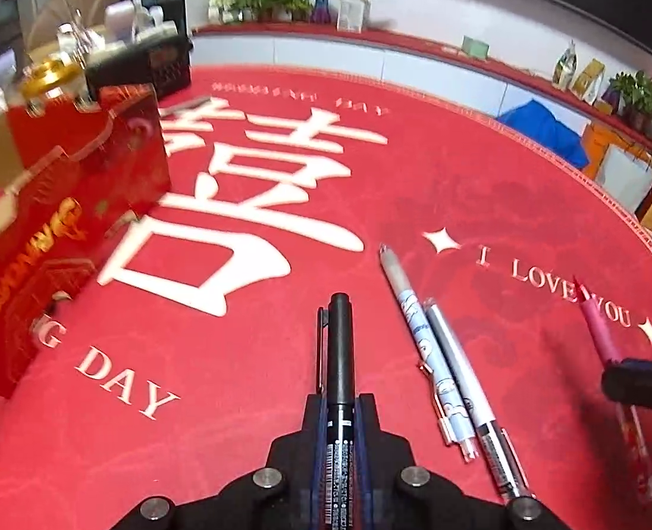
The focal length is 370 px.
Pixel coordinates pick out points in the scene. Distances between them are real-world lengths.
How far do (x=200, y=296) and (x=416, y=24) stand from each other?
192.1cm

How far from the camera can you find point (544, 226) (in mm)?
279

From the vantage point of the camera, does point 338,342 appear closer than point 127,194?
Yes

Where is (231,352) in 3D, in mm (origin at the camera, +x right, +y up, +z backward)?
(-49, -44, -180)

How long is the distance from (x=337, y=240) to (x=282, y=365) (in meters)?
0.098

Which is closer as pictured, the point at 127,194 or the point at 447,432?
the point at 447,432

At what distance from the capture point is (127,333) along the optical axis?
0.183m

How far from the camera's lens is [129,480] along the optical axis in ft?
0.420

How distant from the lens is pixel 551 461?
14.1 cm

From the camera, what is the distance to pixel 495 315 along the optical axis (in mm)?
206

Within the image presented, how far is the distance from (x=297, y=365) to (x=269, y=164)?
0.636 ft

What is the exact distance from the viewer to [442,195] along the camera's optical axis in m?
0.292

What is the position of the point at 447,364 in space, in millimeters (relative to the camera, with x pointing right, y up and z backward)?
(63, -51, -178)

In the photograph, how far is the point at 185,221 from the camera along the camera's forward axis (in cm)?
25.2

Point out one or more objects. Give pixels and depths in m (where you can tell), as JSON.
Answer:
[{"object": "clear pen", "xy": [466, 385]}, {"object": "blue-patterned pen", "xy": [422, 337], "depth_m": 0.183}, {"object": "pink pen", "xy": [600, 326], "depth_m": 0.149}, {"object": "red mat", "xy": [526, 195], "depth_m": 0.313}, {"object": "black marker", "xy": [339, 421], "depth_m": 0.119}, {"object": "red box", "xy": [26, 266], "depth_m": 0.152}]

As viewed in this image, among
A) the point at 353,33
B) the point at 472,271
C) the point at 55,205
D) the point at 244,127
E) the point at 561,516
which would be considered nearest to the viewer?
the point at 561,516

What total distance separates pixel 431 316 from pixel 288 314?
0.260 feet

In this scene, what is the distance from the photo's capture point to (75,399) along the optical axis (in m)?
0.152
